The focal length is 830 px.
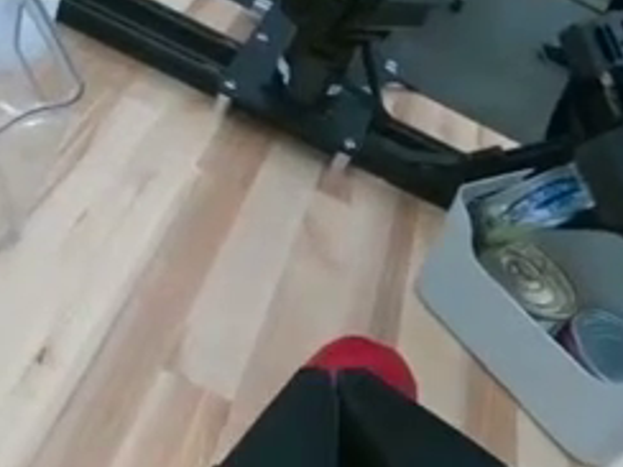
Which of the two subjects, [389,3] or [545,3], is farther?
[545,3]

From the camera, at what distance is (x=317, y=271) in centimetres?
57.0

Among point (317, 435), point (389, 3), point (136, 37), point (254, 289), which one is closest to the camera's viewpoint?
point (317, 435)

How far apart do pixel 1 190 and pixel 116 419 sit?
6.90 inches

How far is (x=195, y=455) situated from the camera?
0.416 m

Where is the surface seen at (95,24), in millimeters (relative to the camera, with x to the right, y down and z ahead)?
(-178, -171, 676)

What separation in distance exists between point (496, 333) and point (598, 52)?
18.5 cm

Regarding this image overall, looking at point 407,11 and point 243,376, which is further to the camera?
point 407,11

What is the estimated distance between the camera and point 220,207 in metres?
0.578

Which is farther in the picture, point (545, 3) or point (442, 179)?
point (545, 3)

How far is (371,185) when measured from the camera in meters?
0.683

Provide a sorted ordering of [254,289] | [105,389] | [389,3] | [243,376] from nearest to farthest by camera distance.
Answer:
[105,389] → [243,376] → [254,289] → [389,3]

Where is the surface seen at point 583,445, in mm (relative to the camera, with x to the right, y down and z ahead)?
(170, 133, 523)

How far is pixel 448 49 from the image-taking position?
10.500 ft

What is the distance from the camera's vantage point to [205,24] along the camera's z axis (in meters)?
0.740

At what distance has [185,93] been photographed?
2.199 ft

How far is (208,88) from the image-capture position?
0.679 m

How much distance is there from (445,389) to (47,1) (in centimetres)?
37.1

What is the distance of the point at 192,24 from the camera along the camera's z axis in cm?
72.7

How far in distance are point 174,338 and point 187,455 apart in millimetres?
78

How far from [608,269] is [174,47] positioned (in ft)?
1.256

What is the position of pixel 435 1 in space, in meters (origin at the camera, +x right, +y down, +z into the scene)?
(0.090, -0.170, 0.619)
